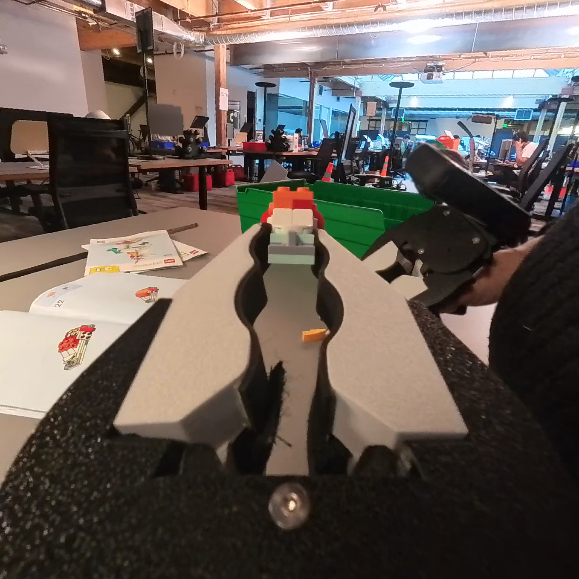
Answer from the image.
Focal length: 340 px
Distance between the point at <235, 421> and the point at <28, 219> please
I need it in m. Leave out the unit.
4.508
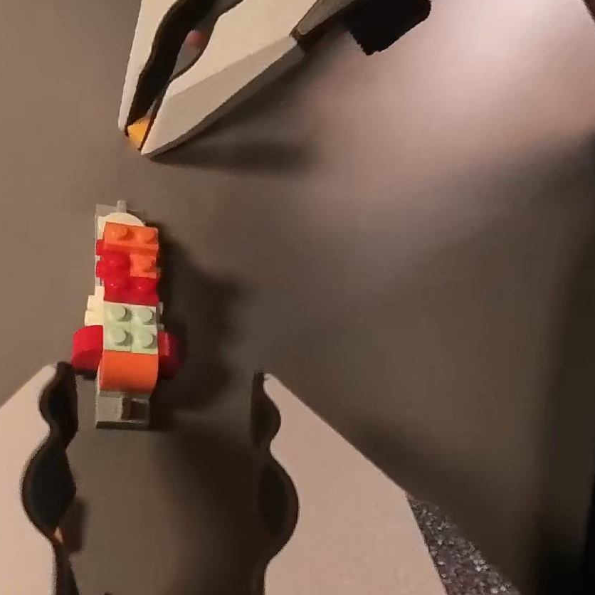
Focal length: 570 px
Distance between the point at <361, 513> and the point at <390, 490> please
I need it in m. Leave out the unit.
0.009
